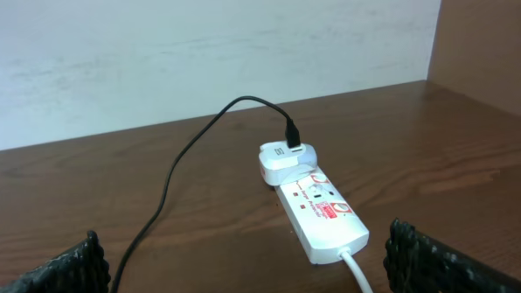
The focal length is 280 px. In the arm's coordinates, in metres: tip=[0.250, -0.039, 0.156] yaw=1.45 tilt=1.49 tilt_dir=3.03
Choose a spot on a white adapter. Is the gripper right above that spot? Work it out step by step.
White adapter: pixel (287, 160)
Spot straight below the gripper: below the image
Gap right in the image ~ 0.046 m
Gap up in the image ~ 0.223 m
Image right, in the arm's axes = (cos(yaw), sin(yaw)) = (cos(1.45), sin(1.45)) = (0.121, 0.993)
Image up, in the arm's axes = (-sin(yaw), cos(yaw)) = (-0.993, 0.121)
Move = gap right * image right + gap up * image up = 0.046 * (0.121, 0.993) + 0.223 * (-0.993, 0.121) = (-0.216, 0.073) m
Goal = tip + move = (0.250, -0.039) + (-0.216, 0.073) = (0.034, 0.034) m
Length of the move = sqrt((-0.216)**2 + 0.073**2) = 0.228 m
Lined up (within 0.02 m)? 0.228 >= 0.02, so no
